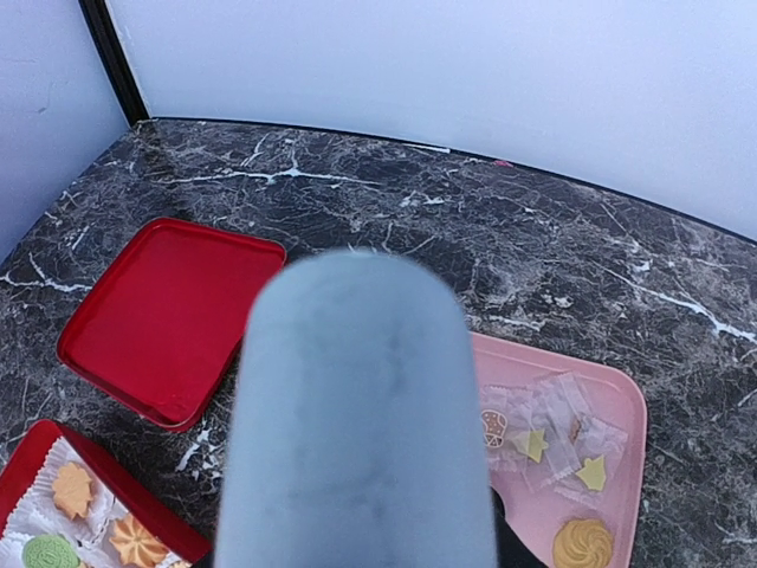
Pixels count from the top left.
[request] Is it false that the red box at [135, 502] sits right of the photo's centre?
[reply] yes
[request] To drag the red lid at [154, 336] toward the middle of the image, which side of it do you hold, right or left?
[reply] right
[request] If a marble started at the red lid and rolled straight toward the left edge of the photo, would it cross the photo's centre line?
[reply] no
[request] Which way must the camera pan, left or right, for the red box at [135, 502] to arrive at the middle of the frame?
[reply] left
